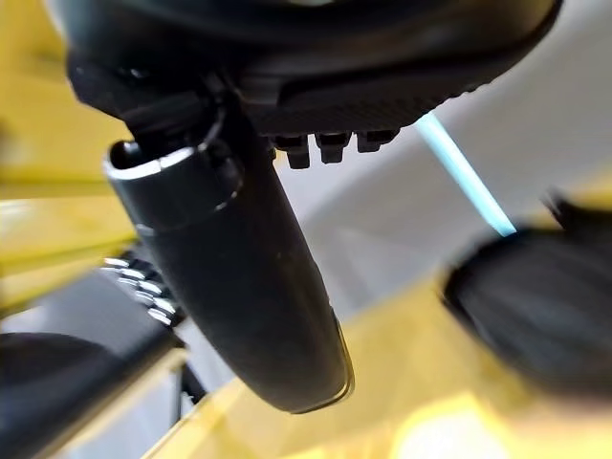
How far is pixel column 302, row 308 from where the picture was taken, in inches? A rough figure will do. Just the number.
3
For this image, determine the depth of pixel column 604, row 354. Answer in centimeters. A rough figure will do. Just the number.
18
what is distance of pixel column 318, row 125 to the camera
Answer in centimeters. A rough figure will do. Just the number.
7
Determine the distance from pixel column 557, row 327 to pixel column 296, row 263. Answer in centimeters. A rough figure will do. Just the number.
24
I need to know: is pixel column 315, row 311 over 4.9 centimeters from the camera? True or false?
true
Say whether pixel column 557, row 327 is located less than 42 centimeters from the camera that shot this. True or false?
true
